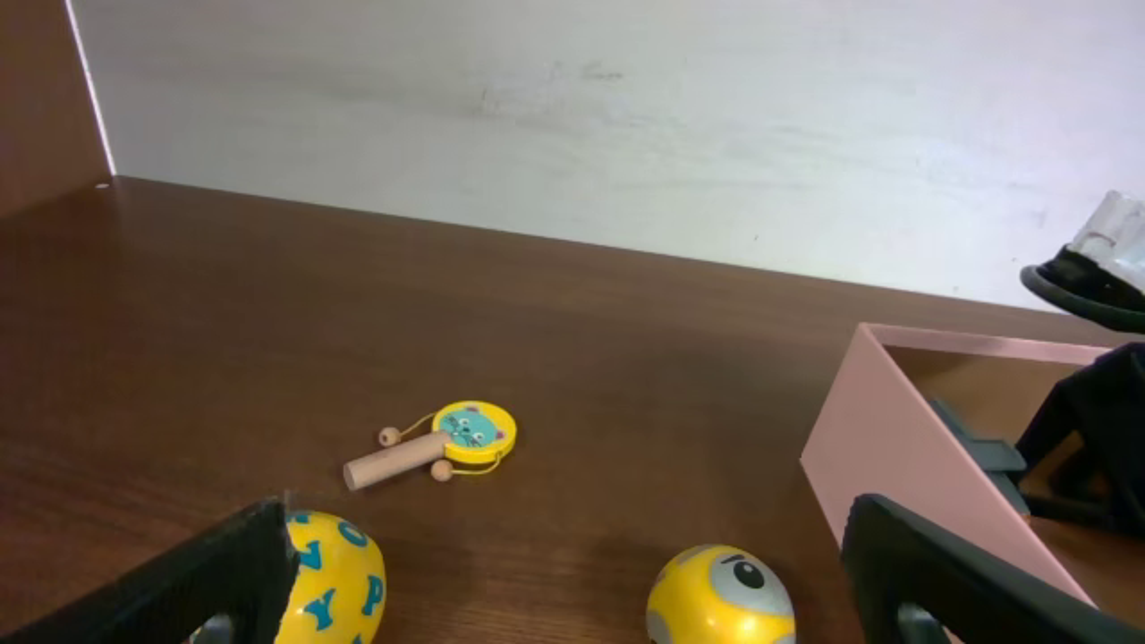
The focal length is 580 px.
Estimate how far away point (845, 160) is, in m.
0.559
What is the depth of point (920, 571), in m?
0.076
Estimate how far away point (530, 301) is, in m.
0.504
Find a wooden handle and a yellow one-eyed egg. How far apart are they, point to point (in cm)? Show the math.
Wooden handle: at (390, 462), depth ≈ 30.7 cm
Yellow one-eyed egg: at (718, 600), depth ≈ 21.6 cm
Gap in the image plane ≈ 15.4 cm
Depth gap = 30.7 - 21.6 = 9.1 cm
Total distance = sqrt(gap in the image plane^2 + depth gap^2) = sqrt(15.4^2 + 9.1^2) = 17.9 cm
